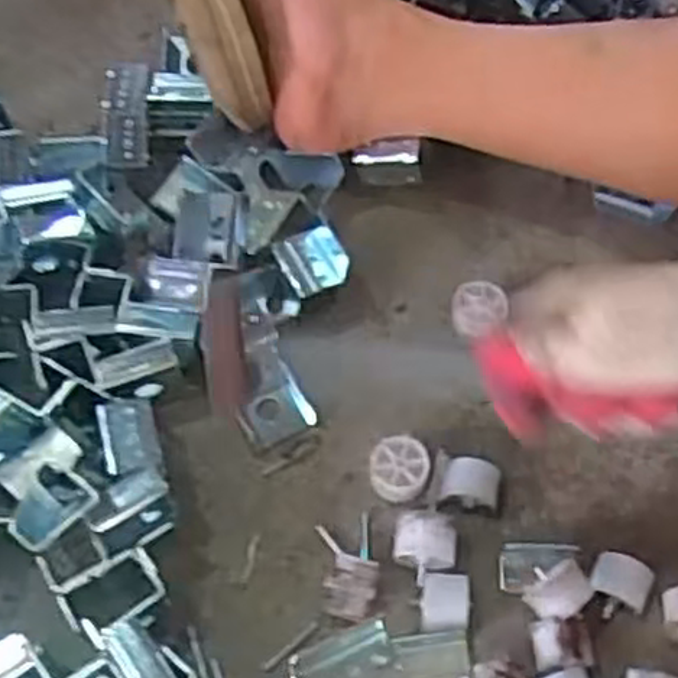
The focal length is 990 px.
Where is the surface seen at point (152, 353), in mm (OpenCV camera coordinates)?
(-111, 9, 611)

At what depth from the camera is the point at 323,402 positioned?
0.640 m

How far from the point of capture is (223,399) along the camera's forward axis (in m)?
0.631

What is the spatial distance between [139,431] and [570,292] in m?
0.278

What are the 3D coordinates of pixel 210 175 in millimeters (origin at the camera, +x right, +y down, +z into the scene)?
(-86, -110, 691)

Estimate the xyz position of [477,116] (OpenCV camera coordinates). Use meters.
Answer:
(0.091, -0.143, 0.643)

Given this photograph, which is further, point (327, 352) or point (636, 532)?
point (327, 352)

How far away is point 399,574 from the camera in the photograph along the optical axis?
57.8 cm

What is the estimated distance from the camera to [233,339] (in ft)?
2.081

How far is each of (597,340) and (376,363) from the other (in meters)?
0.250

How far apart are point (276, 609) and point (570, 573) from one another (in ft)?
0.559

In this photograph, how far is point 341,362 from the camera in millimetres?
655

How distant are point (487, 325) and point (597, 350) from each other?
219 millimetres

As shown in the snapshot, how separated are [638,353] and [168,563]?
12.25 inches

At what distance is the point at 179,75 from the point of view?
73.1 cm

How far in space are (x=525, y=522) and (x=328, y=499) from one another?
121 mm

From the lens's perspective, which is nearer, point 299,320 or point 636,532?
point 636,532

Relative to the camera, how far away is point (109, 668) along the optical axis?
1.695 feet

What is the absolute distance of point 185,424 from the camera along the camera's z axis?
630mm

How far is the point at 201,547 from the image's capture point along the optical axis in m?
0.591
